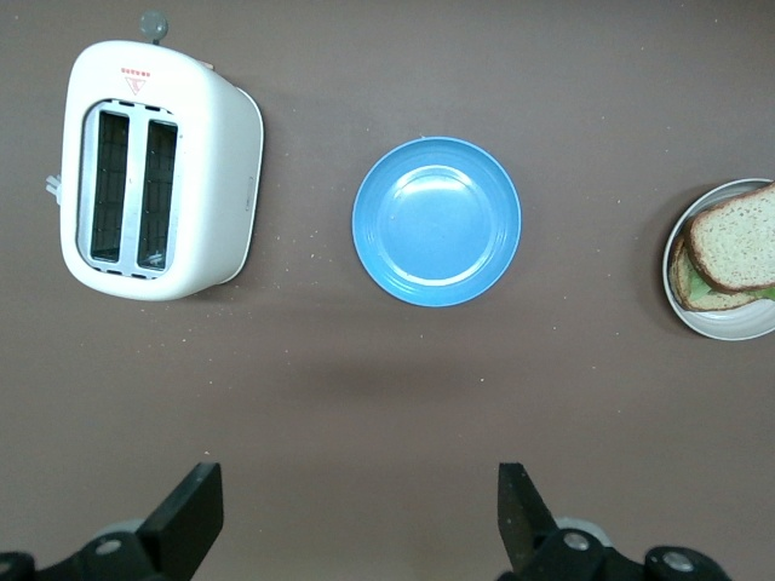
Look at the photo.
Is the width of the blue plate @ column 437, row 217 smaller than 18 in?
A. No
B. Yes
B
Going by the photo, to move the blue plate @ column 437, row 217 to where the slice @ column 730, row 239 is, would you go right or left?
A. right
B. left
A
